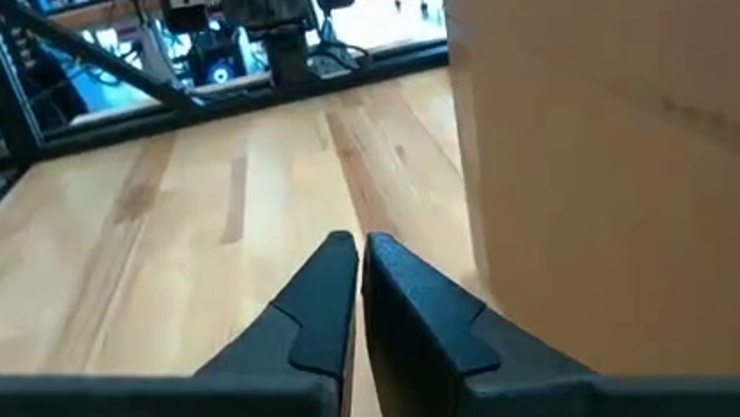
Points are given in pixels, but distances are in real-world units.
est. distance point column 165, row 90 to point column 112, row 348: 387 mm
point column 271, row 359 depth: 61 mm
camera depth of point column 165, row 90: 657 mm
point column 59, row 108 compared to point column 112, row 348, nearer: point column 112, row 348
